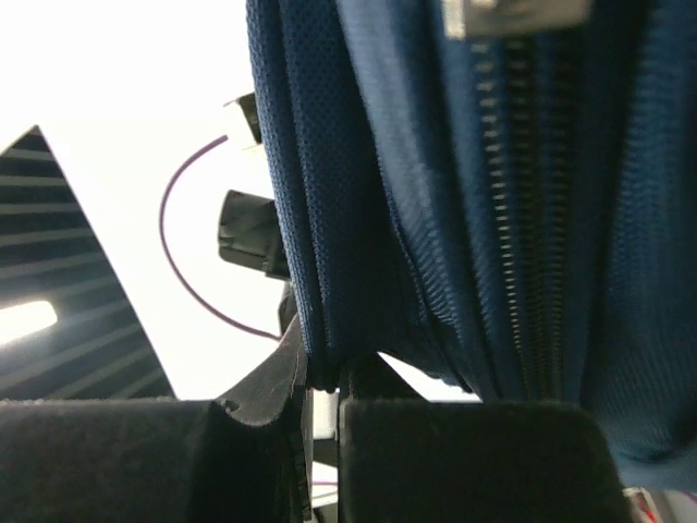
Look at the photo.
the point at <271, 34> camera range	70 mm
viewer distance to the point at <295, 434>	77 mm
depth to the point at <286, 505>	70 mm
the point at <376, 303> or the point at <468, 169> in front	the point at <468, 169>
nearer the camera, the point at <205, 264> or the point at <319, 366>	the point at <319, 366>
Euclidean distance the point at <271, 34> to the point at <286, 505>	78 mm
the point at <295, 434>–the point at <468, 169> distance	56 mm
